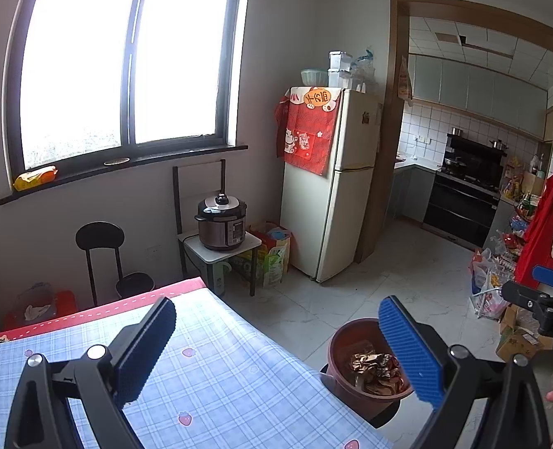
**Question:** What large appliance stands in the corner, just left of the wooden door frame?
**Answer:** A refrigerator

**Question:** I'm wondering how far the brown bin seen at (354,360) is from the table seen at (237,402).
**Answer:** 31.7 centimeters

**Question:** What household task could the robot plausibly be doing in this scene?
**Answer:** Tidying up or handling trash

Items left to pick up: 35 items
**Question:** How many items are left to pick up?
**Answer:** There are 35 items left to pick up.

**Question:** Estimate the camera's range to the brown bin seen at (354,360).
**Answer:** 54.8 centimeters

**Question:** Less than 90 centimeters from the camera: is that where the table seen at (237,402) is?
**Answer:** Yes

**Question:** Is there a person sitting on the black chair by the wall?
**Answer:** No, the black chair is empty.

